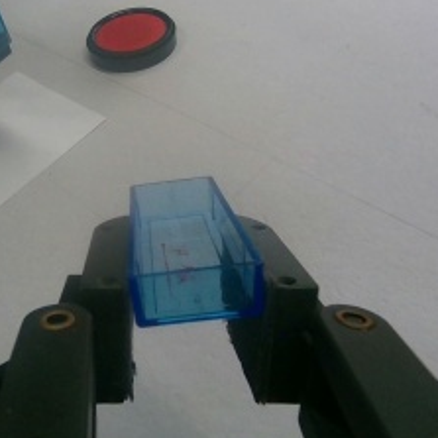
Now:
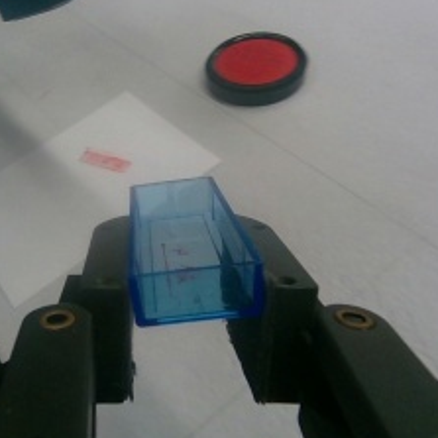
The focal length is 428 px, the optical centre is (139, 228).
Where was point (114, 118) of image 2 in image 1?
[7, 96]
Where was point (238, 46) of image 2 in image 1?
[114, 21]
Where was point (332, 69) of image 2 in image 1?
[199, 35]
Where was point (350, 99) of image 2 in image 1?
[214, 57]
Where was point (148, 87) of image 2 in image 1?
[37, 65]
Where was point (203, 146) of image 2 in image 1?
[89, 109]
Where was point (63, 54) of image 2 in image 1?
out of view
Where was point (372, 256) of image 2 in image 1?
[235, 179]
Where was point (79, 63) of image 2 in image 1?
out of view
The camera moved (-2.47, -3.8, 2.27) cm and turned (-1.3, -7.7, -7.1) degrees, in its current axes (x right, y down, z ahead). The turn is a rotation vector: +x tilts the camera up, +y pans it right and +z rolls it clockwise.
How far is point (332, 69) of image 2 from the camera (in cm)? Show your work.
Same point in image 1: (199, 35)
Lens distortion: small
Without the rotation = (199, 35) rotated by (1.3, 7.7, 7.1) degrees = (285, 30)
Parallax in x = 285 − 332 = -47 px
Pixels from centre = 285 − 139 = 146 px
Depth = (focal length × move right − pixels from centre × move ahead) ÷ parallax = (428 × (-2.47) − 146 × 2.27) ÷ (-47) = (-1057.16 − 331.42) ÷ (-47) = -1388.58 ÷ (-47) = 29.5 cm
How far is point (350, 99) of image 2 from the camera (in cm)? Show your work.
Same point in image 1: (214, 57)
Lens distortion: small
Without the rotation = (214, 57) rotated by (1.3, 7.7, 7.1) degrees = (298, 54)
Parallax in x = 298 − 350 = -52 px
Pixels from centre = 298 − 139 = 159 px
Depth = (focal length × move right − pixels from centre × move ahead) ÷ parallax = (428 × (-2.47) − 159 × 2.27) ÷ (-52) = (-1057.16 − 360.93) ÷ (-52) = -1418.09 ÷ (-52) = 27.3 cm
